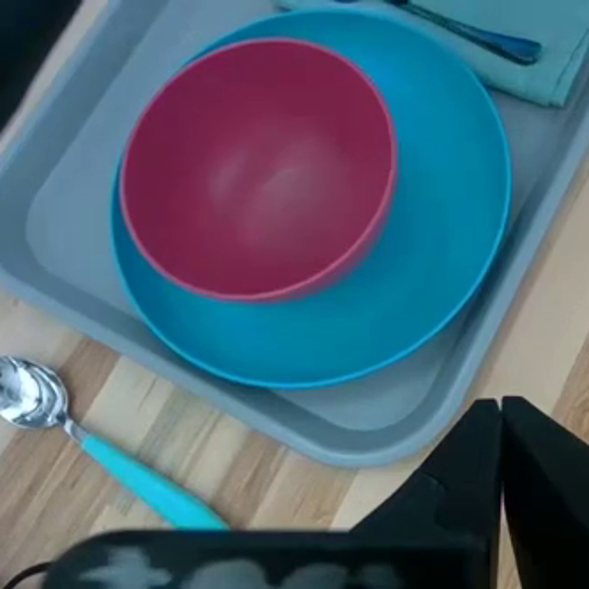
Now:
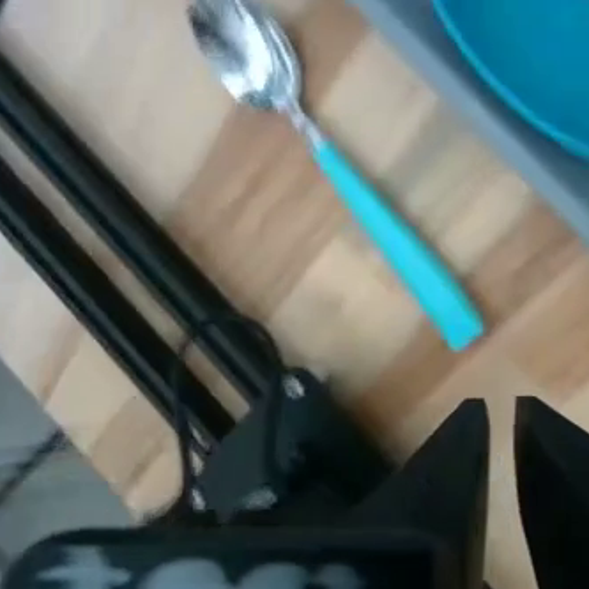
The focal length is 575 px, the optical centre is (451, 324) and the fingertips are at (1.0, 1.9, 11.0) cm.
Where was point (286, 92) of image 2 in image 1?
[55, 410]
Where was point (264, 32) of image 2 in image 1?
[34, 374]
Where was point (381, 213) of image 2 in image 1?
[141, 474]
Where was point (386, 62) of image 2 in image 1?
[134, 374]
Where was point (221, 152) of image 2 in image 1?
[2, 469]
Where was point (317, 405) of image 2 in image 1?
out of view
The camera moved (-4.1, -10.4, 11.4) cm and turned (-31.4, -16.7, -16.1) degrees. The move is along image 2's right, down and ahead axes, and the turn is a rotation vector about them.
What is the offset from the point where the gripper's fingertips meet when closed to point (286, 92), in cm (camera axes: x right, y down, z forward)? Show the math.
In image 1: (55, 410)
Lens distortion: small
With the camera's turn undone = (55, 410) rotated by (31.4, 16.7, 16.1) degrees = (273, 2)
Disparity in y = 2 − 92 = -90 px
Pixels from centre = 2 − 324 = -322 px
Depth = (focal length × move down − pixels from centre × move ahead) / disparity = (575 × (-10.4) − (-322) × 11.4) / (-90) = (-5980 − (-3670.8)) / (-90) = -2309.2 / (-90) = 25.7 cm
Right of the camera = (x − centre x) × depth / focal length = (286 − 451) × 25.7 / 575 = -7.4 cm
Down from the camera = (y − centre y) × depth / focal length = (92 − 324) × 25.7 / 575 = -10.4 cm
From the fingertips = (right, down, depth) − fingertips = (-7.4, -10.4, 25.7) − (1.0, 1.9, 11.0) = (-8.4, -12.3, 14.7) cm
Would the fingertips close on that exact spot? no
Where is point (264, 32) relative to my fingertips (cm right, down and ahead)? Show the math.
In image 1: (34, 374)
Lens distortion: small
With the camera's turn undone = (34, 374) rotated by (31.4, 16.7, 16.1) degrees = (256, -43)
Disparity in y = -43 − 32 = -75 px
Pixels from centre = -43 − 324 = -367 px
Depth = (focal length × move down − pixels from centre × move ahead) / disparity = (575 × (-10.4) − (-367) × 11.4) / (-75) = (-5980 − (-4183.8)) / (-75) = -1796.2 / (-75) = 23.9 cm
Right of the camera = (x − centre x) × depth / focal length = (264 − 451) × 23.9 / 575 = -7.8 cm
Down from the camera = (y − centre y) × depth / focal length = (32 − 324) × 23.9 / 575 = -12.1 cm
From the fingertips = (right, down, depth) − fingertips = (-7.8, -12.1, 23.9) − (1.0, 1.9, 11.0) = (-8.8, -14.0, 12.9) cm
Would the fingertips close on that exact spot? no
